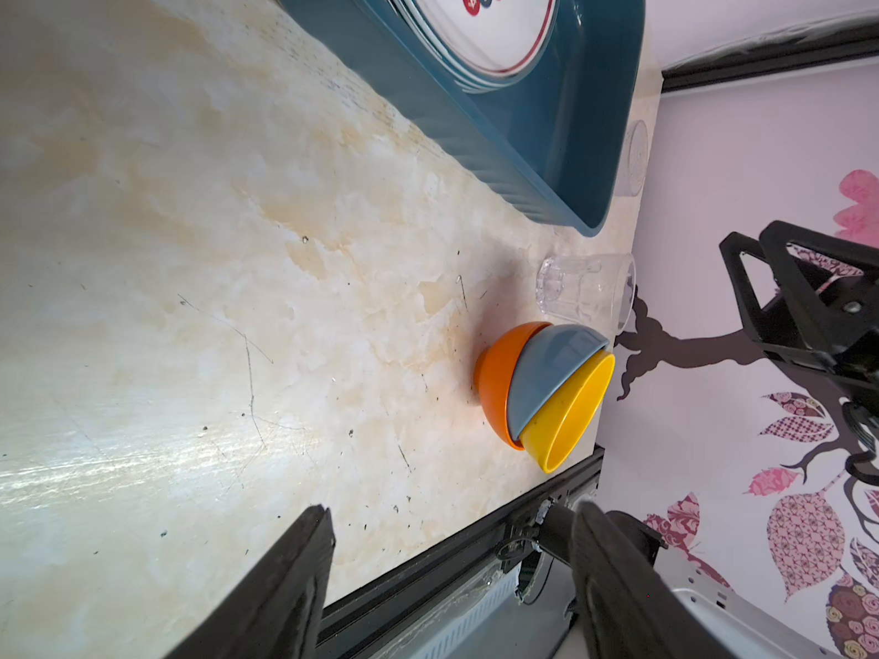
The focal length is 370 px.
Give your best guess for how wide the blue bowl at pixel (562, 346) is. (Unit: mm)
41 mm.
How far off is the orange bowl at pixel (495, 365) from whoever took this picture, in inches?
12.7 in.
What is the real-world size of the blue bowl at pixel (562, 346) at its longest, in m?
0.088 m.
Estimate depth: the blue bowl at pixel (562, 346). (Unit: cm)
29.5 cm.
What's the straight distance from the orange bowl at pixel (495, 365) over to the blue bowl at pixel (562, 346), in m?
0.059 m.
